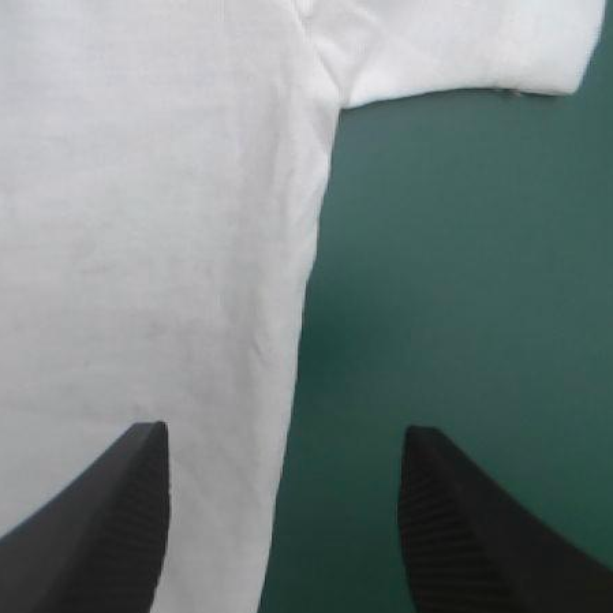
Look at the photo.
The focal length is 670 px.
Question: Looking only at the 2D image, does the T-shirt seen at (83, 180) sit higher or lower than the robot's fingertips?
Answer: higher

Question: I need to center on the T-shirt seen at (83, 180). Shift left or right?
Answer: left

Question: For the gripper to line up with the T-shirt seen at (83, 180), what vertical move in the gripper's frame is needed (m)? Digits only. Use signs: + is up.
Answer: 0.042

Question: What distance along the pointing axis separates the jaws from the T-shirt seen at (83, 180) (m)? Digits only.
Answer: 0.055

